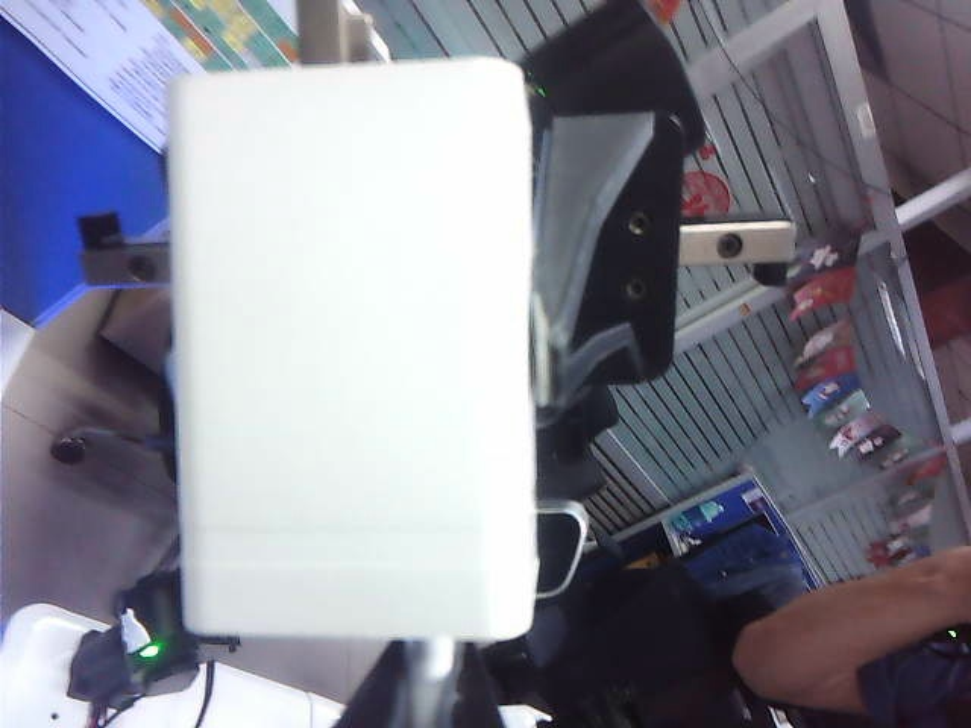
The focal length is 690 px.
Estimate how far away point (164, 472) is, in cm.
175.4
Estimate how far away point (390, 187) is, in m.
0.079
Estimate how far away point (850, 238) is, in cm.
252.5
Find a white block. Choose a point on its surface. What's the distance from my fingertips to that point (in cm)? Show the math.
Where the fingertips would meet: pixel (431, 642), depth ≈ 9.5 cm
White block: pixel (352, 200), depth ≈ 7.9 cm
Ahead = object depth - fingertip depth = 7.9 - 9.5 = -1.6 cm
Right of the fingertips ≈ -0.7 cm
Down from the fingertips ≈ -5.7 cm
Total distance = √(ahead² + right² + down²) = √((-1.6)² + (-0.7)² + (-5.7)²) = 6.0 cm
